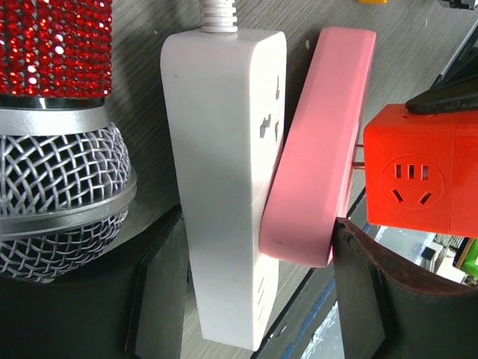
Carrying the white power strip to the pink socket block at pixel x=308, y=200 means a horizontal move to the right in the frame.
The way the pink socket block at pixel x=308, y=200 must go, vertically in the frame, to land at the white power strip is up.
